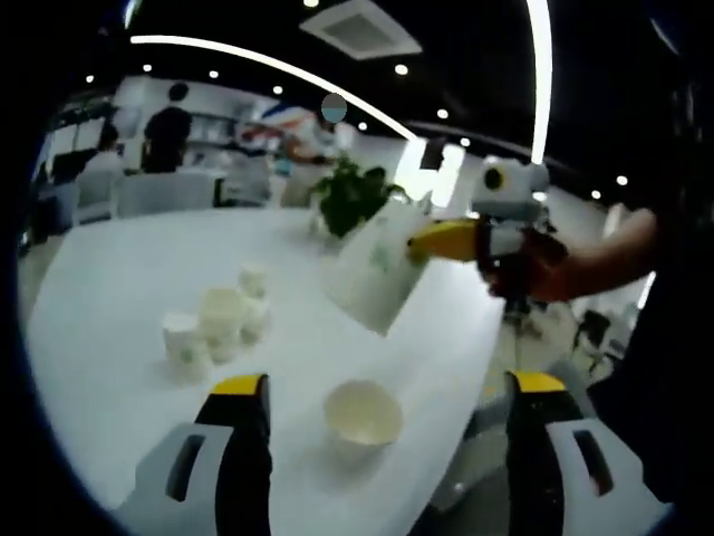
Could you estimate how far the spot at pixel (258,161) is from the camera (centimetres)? ~211 centimetres.
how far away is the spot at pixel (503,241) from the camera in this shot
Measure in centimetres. ~17 centimetres.
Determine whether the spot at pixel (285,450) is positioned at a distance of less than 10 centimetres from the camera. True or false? False.
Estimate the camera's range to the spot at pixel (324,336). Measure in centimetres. ~40 centimetres.
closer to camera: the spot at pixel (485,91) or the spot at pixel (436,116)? The spot at pixel (485,91).
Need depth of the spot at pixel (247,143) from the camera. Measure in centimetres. ~367 centimetres.
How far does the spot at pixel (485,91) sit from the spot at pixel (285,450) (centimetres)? ~394 centimetres.
